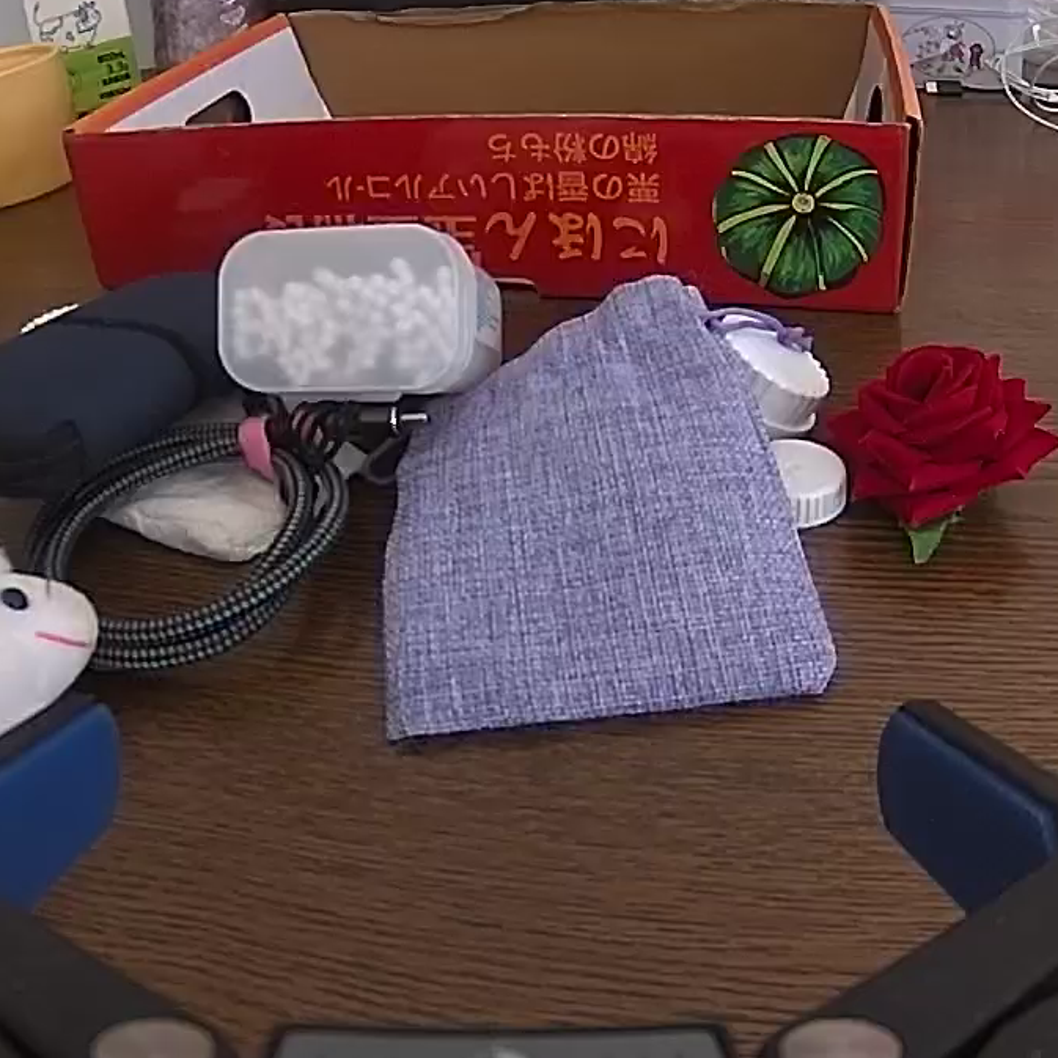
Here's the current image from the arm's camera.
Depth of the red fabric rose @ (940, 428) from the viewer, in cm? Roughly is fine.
28 centimeters.

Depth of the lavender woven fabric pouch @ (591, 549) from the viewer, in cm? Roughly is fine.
27 centimeters.

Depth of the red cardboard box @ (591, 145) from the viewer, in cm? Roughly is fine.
39 centimeters.

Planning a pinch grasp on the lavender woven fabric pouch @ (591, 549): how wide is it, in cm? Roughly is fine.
9 centimeters.

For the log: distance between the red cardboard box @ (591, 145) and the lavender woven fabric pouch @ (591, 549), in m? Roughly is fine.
0.18 meters.

